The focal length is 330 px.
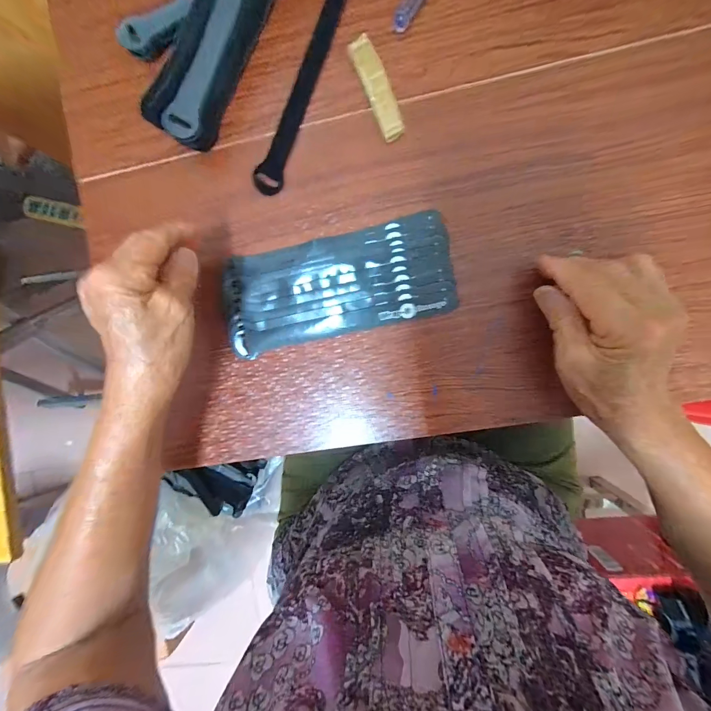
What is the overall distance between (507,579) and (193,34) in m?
0.465

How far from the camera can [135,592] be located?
0.238 m

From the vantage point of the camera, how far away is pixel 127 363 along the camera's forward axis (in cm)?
20.3

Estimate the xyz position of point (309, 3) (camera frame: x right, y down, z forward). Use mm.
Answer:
(-40, -306, 283)

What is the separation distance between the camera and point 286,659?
191mm

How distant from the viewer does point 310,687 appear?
0.174m

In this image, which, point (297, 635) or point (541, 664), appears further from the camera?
point (297, 635)

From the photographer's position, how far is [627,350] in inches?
7.47

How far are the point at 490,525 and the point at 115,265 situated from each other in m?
0.315

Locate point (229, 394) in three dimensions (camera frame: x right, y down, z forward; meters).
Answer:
(-0.118, 0.037, 0.306)

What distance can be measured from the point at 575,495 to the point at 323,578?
0.338m

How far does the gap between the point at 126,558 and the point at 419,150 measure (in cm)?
38.8

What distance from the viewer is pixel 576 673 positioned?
0.534ft

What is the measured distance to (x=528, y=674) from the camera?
16.7 cm

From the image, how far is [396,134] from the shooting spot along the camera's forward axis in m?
0.276

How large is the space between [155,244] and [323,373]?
160mm

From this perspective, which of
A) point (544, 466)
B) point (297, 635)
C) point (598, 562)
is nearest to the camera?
point (297, 635)

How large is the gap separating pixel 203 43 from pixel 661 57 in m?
0.353

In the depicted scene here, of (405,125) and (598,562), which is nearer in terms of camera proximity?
(405,125)

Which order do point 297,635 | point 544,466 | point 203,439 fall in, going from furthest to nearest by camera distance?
point 544,466 > point 203,439 > point 297,635

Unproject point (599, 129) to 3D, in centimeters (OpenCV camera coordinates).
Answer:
(20.0, -18.5, 26.7)

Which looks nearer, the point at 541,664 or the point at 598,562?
the point at 541,664

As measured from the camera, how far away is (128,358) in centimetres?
20.3
